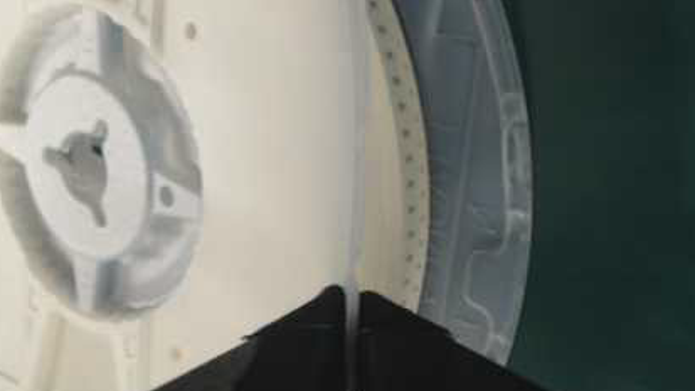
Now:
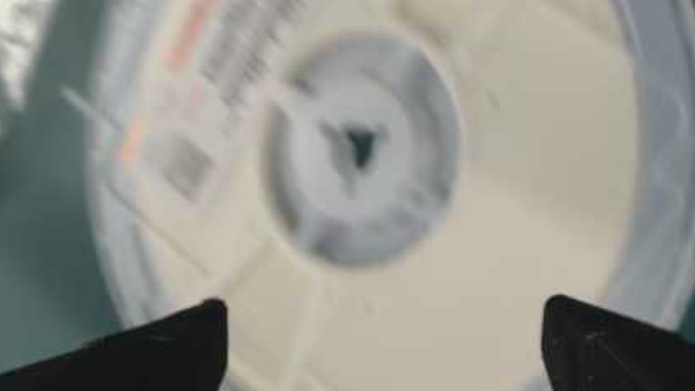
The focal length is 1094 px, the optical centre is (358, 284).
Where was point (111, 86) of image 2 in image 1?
out of view
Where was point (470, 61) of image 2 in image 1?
out of view
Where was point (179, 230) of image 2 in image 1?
out of view
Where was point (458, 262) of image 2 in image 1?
[239, 254]
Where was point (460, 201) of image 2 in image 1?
[206, 178]
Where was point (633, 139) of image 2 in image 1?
[354, 2]
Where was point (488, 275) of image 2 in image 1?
[275, 256]
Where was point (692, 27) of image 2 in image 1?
out of view
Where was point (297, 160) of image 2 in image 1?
[43, 207]
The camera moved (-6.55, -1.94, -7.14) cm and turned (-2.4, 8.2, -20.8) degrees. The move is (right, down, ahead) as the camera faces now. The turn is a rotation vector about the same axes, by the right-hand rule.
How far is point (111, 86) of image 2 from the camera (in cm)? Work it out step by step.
Same point in image 1: out of view, so can't triangulate
Depth by eye ≈ 30.5 cm
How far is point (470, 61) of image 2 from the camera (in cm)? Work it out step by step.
Same point in image 1: out of view, so can't triangulate
Depth by eye ≈ 25.0 cm
